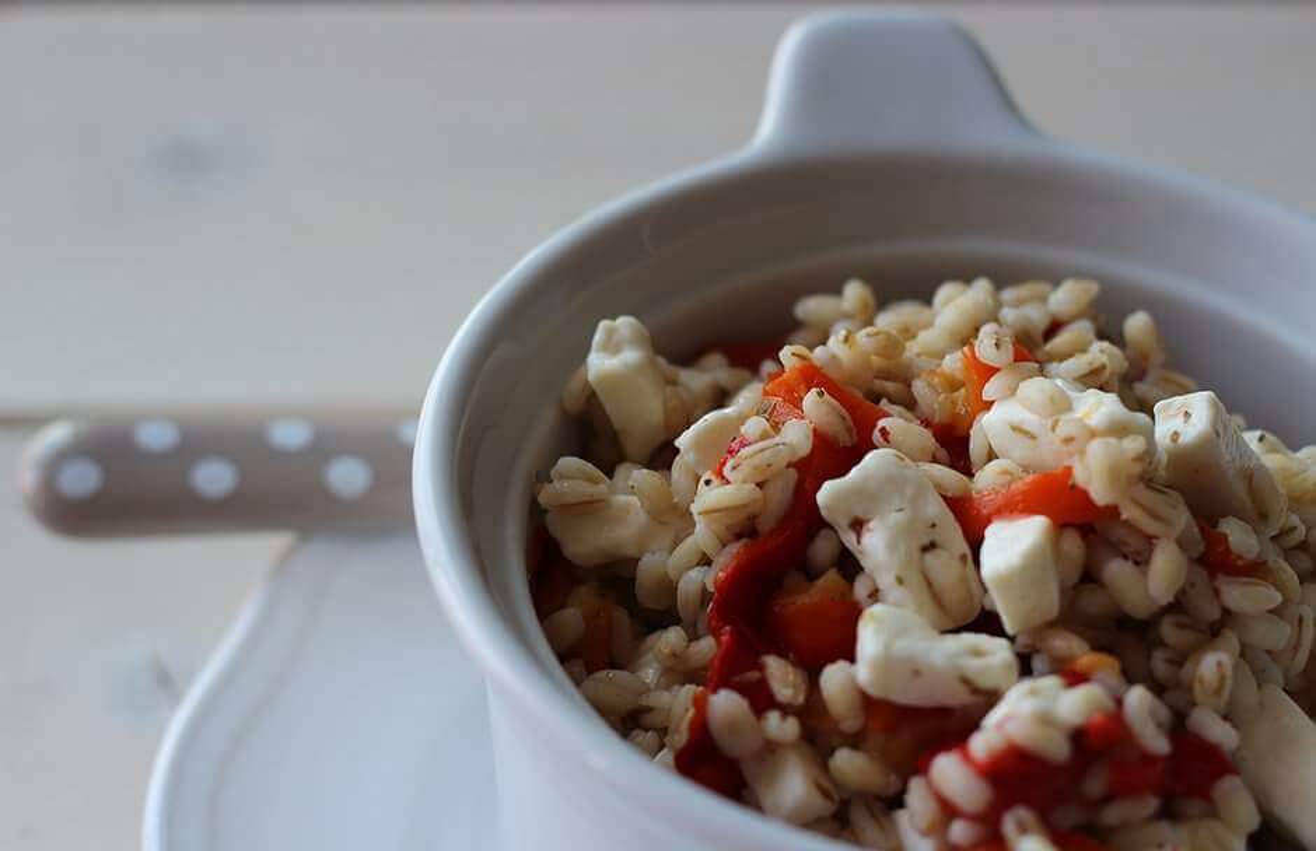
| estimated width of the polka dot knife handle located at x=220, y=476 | 2 centimeters |
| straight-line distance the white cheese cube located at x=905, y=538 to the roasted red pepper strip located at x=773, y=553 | 2 centimeters |
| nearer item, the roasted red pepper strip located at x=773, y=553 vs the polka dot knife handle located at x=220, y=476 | the roasted red pepper strip |
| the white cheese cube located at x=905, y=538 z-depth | 32 centimeters |
